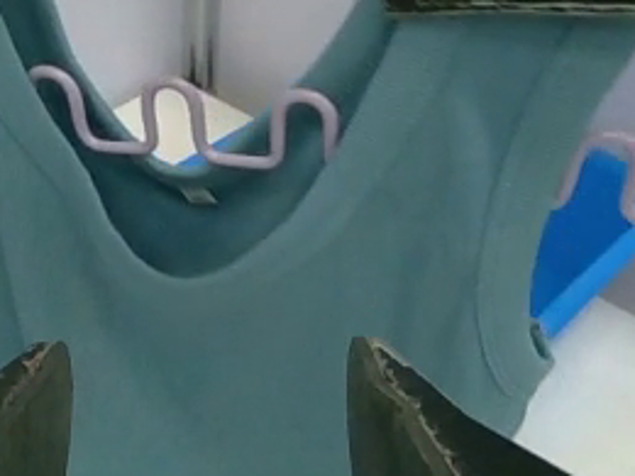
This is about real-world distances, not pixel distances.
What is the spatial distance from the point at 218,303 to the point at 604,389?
1.756 feet

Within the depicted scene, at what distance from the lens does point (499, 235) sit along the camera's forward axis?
31.3 centimetres

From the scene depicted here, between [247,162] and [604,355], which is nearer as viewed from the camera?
[247,162]

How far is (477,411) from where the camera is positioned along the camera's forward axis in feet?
1.11

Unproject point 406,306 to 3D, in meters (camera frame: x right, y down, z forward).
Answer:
(0.029, 0.023, 0.331)

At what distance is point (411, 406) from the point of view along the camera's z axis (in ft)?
0.38

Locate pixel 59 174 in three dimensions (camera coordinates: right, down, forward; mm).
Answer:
(-90, -22, 323)

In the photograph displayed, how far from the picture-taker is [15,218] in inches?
13.21

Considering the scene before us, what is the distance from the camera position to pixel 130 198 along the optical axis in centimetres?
34.4

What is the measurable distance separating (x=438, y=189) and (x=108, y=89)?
776 mm

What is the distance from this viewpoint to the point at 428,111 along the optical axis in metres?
0.30

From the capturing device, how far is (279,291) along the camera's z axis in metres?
0.33

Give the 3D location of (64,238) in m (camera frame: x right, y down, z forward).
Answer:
(-0.092, 0.000, 0.337)

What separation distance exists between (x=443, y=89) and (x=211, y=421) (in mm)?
161

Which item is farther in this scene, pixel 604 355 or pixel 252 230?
pixel 604 355

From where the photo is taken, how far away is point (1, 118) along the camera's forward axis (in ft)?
1.05

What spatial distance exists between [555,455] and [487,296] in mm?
454

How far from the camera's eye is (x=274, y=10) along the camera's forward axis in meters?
1.01

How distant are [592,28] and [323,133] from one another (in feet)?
0.29

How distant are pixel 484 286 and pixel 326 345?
0.06 meters
